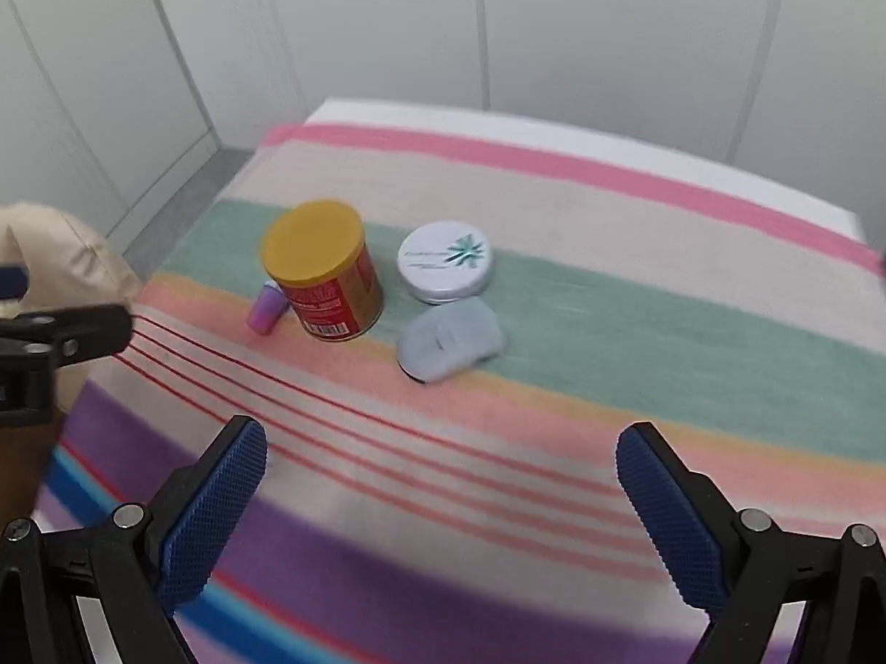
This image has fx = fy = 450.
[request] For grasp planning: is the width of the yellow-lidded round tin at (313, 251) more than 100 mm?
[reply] no
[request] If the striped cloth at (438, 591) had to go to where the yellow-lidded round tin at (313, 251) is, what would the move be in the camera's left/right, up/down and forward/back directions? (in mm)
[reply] left: 61 mm, up: 155 mm and forward: 44 mm
